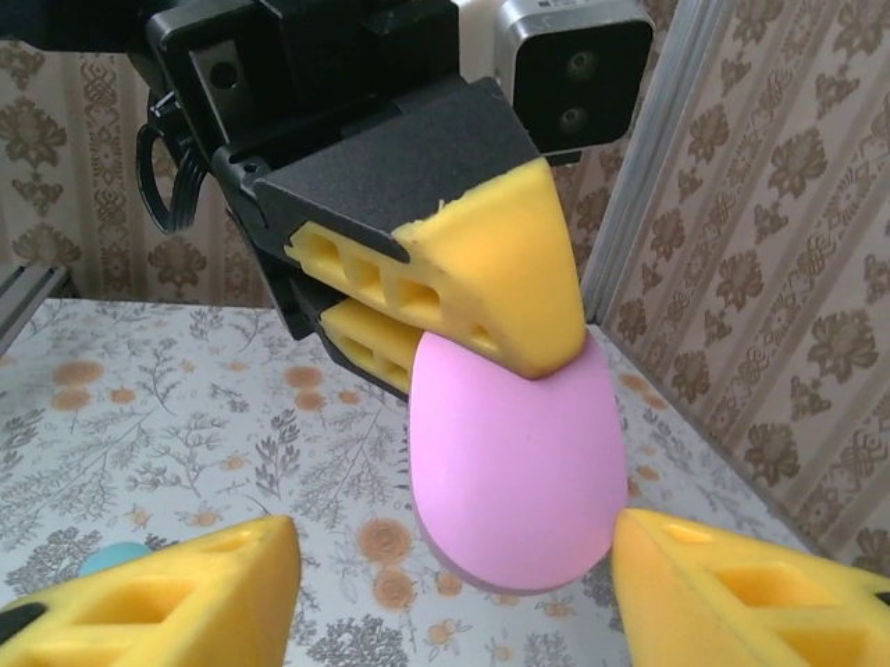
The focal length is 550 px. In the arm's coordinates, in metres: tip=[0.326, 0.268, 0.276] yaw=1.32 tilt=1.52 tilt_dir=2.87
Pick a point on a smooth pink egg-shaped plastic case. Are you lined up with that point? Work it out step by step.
Smooth pink egg-shaped plastic case: at (518, 457)
Where the gripper would land if lowered vertically: (455, 539)
Error right in the picture ≈ 0.008 m
Error up in the picture ≈ 0.008 m
Picture right, in the arm's axes = (cos(yaw), sin(yaw)) = (cos(1.32), sin(1.32)) = (0.248, 0.969)
Picture up, in the arm's axes = (-sin(yaw), cos(yaw)) = (-0.969, 0.248)
Move = error right × picture right + error up × picture up = 0.008 × (0.248, 0.969) + 0.008 × (-0.969, 0.248) = (-0.006, 0.010) m
New position = tip + move = (0.326, 0.268) + (-0.006, 0.010) = (0.320, 0.278) m
Distance to move = √((-0.006)² + 0.010²) = 0.012 m
Lined up (within 0.02 m)? 0.012 < 0.02, so yes
